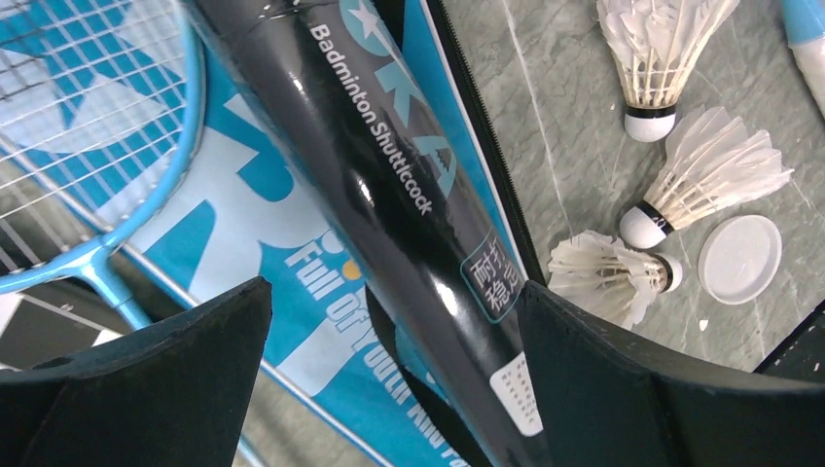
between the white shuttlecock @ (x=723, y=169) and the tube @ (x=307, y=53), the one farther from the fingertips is the white shuttlecock.
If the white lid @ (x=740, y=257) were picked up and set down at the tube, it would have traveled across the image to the left.
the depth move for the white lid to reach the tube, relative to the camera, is closer
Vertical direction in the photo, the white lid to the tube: up.
